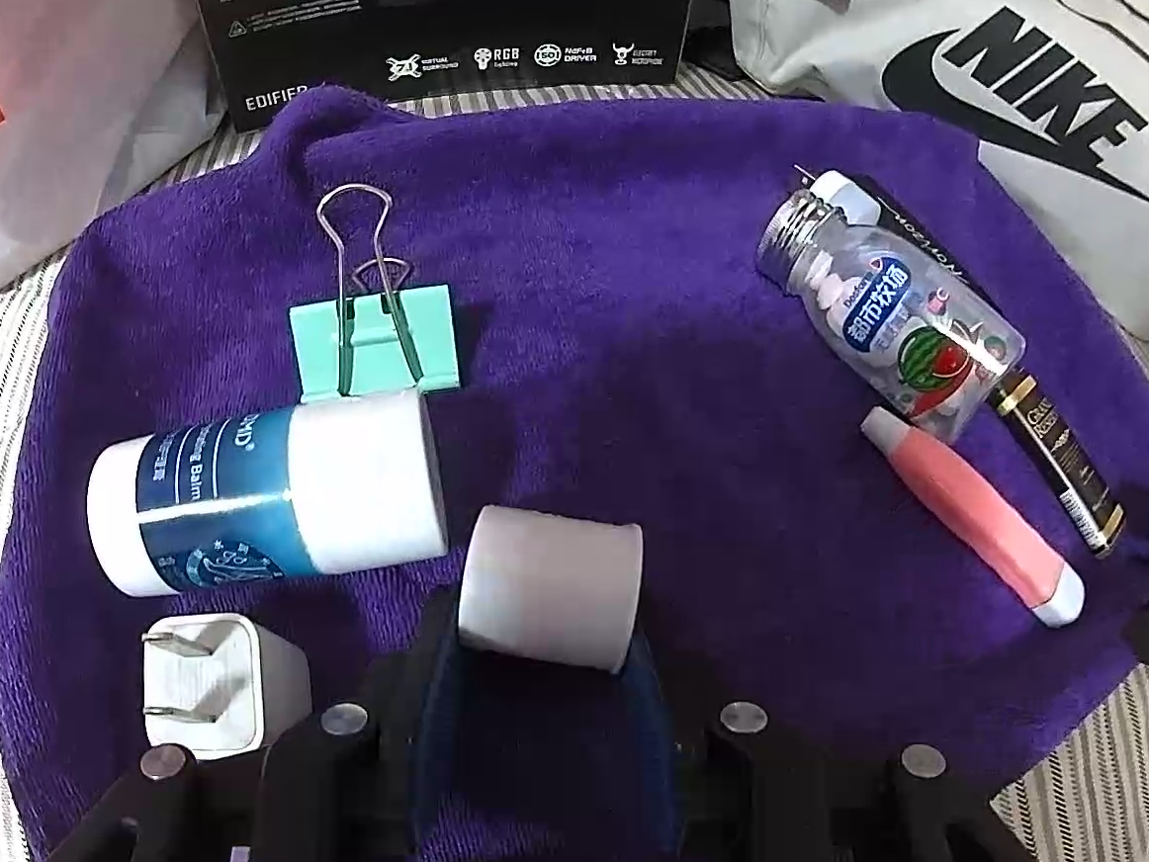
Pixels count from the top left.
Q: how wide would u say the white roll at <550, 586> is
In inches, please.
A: The white roll at <550, 586>: about 1.2 in.
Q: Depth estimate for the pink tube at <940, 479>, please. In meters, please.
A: Maybe 0.136 m.
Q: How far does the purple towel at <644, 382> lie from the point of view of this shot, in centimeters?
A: Approximately 15.9 cm.
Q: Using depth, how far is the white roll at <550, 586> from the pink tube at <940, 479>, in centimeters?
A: That's roughly 11.0 cm.
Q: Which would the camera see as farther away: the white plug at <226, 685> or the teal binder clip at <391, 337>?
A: I'd go with the teal binder clip.
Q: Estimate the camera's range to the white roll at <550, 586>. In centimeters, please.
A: I'd say 10.5 cm.
